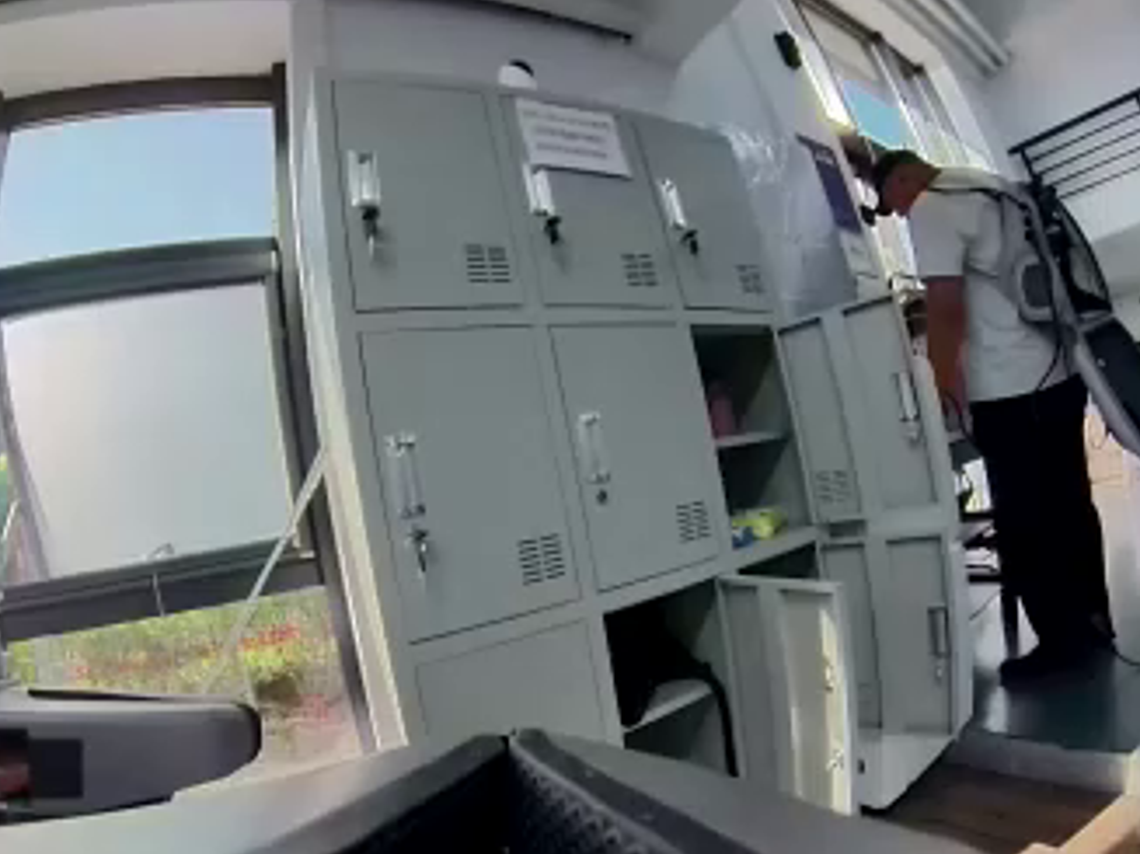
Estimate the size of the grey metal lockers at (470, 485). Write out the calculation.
Physical span ≈ 41.6 cm
Edges: (447, 327), (490, 620)
Span in the image = √((490 - 447)² + (620 - 327)²) = 296 px
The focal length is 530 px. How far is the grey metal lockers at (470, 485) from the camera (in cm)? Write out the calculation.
Distance from the camera = focal length · physical span / span in the image = 530 · 41.6 / 296 = 74.5 cm
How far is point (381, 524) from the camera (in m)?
0.664
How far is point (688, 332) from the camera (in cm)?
91.6
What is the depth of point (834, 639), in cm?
66.8
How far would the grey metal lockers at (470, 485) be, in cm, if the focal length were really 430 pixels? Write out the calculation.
Distance from the camera = focal length · physical span / span in the image = 430 · 41.6 / 296 = 60.4 cm
